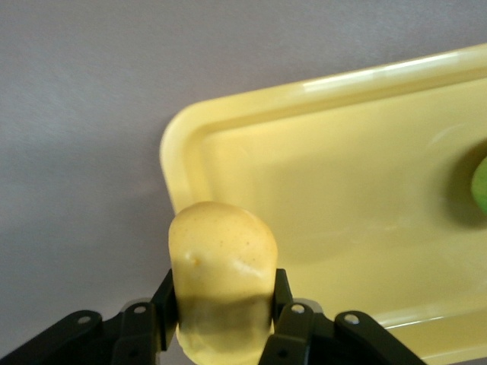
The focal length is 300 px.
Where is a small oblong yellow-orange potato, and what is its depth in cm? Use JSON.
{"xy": [222, 247], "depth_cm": 12.1}
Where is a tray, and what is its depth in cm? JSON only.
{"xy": [355, 163], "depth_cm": 23.5}
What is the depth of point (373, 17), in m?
0.208
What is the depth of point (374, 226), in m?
0.251
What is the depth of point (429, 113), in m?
0.226
